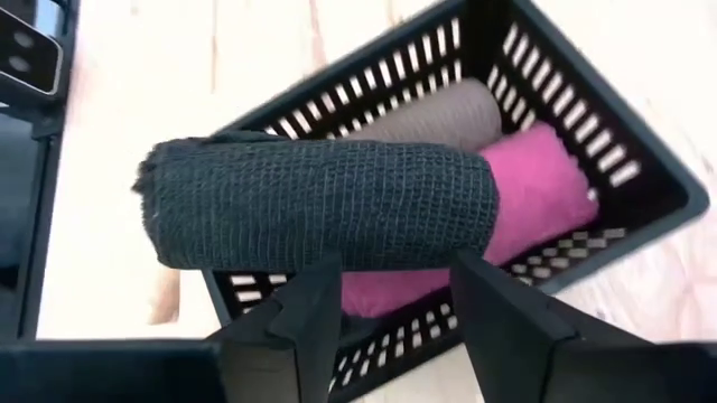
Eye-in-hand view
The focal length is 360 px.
the brown roll at (x=431, y=118) lateral displacement relative to the gripper (mm; use signs: + is right): 17
the black roll at (x=319, y=204) left-right offset relative to the gripper (mm; count right as positive): -22
the pink roll at (x=532, y=196) lateral side vs the fingertips: right
the small black basket at (x=627, y=146) left/right of gripper: right
gripper line to the brown roll at (x=431, y=118), vertical (wrist cam) (mm; count up as positive): 38
required vertical fingertip shift to the small black basket at (x=627, y=146), wrist frame (mm; use signs: + is up): 34
